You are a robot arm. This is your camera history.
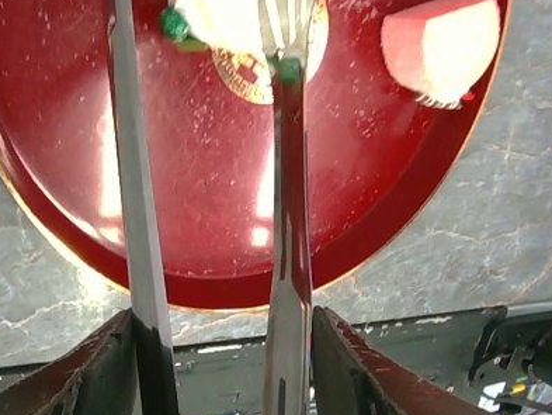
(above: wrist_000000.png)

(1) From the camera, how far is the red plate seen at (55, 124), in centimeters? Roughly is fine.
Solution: 25
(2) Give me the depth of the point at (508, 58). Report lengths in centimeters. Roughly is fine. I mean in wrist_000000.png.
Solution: 40
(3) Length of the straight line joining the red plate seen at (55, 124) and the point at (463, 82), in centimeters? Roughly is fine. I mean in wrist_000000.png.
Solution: 23
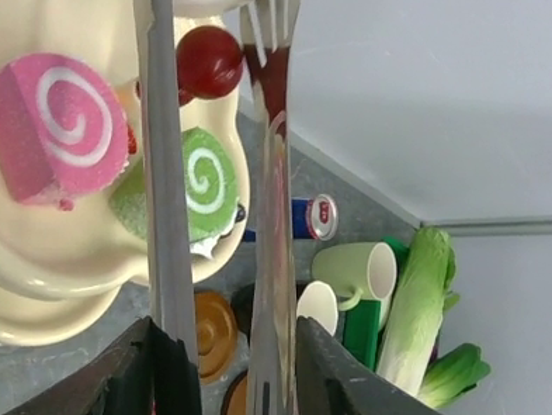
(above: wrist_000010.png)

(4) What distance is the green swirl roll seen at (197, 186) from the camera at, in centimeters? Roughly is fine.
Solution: 27
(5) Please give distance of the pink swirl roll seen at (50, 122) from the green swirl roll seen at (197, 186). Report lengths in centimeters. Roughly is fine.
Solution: 8
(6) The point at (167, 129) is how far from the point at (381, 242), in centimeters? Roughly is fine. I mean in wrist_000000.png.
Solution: 16
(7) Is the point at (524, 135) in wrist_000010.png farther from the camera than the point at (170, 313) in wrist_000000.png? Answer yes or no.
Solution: Yes
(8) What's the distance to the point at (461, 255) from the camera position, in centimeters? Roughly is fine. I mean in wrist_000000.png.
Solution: 45
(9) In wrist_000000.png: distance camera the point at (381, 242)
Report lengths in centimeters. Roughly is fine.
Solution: 36
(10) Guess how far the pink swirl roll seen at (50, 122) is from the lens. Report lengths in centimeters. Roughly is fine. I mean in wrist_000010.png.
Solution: 21
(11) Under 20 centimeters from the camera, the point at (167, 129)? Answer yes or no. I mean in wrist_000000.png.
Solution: No
